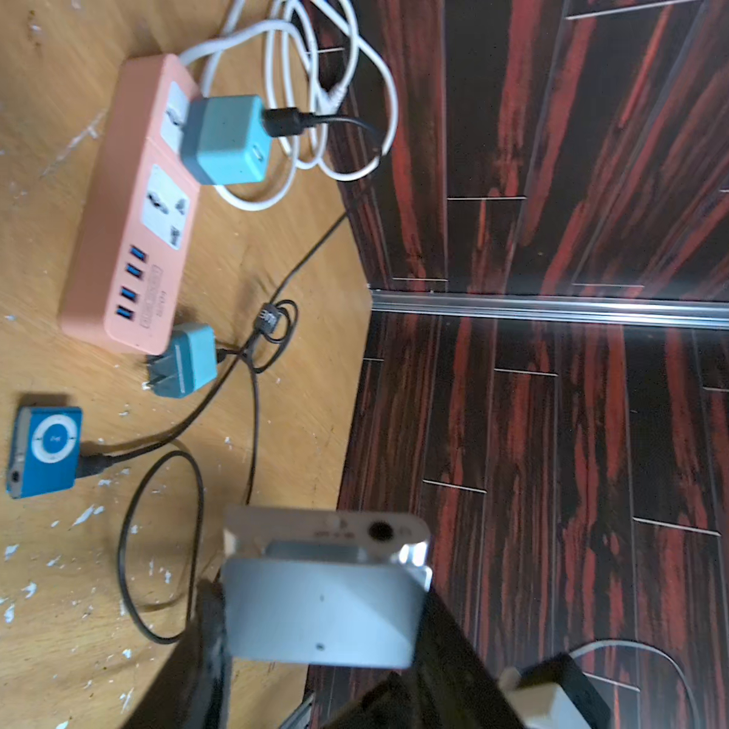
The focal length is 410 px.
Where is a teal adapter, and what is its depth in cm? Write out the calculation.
Location: (224, 138)
Endpoints: (181, 142), (271, 138)
Size in pixels = √((271 - 181)² + (142 - 138)²) = 90 px
Real size ≈ 5.3 cm
Depth = focal length × real size / size in pixels = 410 × 5.3 / 90 = 24.1 cm
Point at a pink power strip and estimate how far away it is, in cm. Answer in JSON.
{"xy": [143, 191], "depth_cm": 22.1}
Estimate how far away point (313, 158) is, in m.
0.488
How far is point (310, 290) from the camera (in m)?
0.538
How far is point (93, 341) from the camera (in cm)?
22.4
